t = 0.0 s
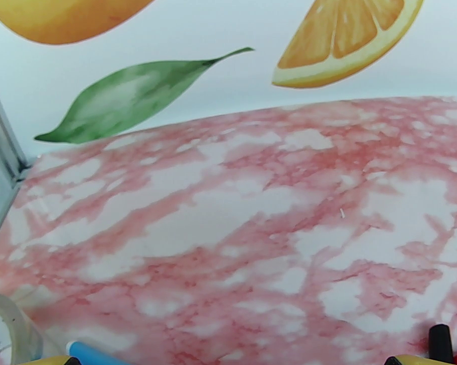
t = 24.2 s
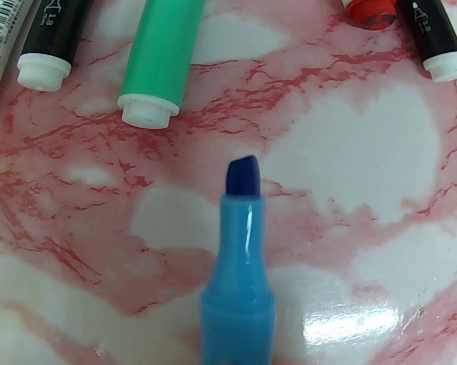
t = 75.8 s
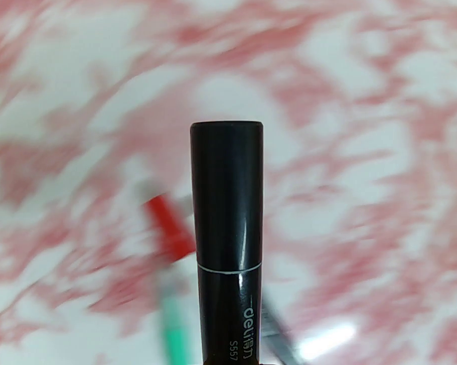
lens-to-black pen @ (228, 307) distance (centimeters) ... 7.0
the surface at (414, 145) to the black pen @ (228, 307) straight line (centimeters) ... 25.1
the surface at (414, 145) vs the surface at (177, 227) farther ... surface at (414, 145)
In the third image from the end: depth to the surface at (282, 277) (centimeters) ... 21.3
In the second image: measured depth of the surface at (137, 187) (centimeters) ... 8.5
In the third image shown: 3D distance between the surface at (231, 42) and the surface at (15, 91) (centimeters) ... 15.1
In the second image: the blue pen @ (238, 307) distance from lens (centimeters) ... 5.9
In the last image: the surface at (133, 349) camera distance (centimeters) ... 18.7
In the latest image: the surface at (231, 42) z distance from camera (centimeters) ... 22.2
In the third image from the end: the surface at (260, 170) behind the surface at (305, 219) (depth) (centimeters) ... 5.5
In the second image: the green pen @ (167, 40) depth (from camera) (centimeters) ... 7.4
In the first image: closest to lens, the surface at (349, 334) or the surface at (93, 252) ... surface at (349, 334)
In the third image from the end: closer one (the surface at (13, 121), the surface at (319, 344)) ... surface at (319, 344)
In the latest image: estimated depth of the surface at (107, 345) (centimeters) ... 18.4
